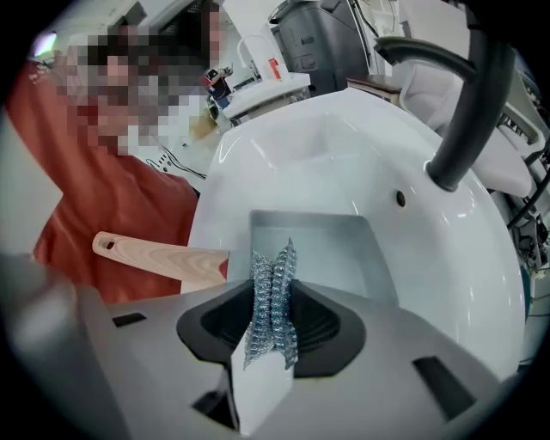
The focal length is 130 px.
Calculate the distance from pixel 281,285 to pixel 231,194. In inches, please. A straight line from pixel 281,285 to pixel 231,194 would be 6.7 in long.
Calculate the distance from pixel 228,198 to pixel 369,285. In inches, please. A straight line from pixel 228,198 to pixel 369,285 would be 10.4 in long.
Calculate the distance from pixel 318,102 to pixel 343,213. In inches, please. A straight line from pixel 318,102 to pixel 343,213 would be 11.1 in long.
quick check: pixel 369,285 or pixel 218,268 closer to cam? Of pixel 369,285 and pixel 218,268, the one in front from the camera's view is pixel 218,268.
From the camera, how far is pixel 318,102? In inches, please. Measured from the camera, pixel 318,102 is 9.9 in away.
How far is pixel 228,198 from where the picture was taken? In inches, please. Along the camera's viewing axis, pixel 228,198 is 8.1 in out.
